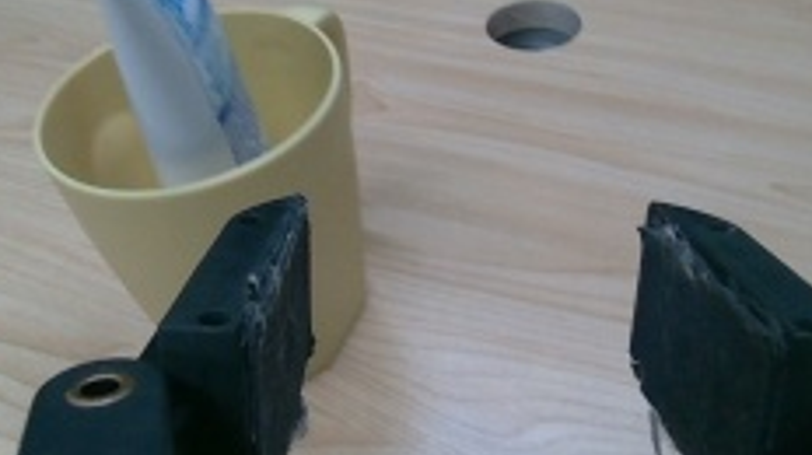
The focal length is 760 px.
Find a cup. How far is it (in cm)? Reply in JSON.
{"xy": [152, 225], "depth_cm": 19.0}
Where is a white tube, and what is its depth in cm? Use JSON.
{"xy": [173, 54], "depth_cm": 16.7}
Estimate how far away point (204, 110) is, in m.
0.181
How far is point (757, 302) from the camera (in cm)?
7.7
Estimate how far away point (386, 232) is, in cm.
30.6
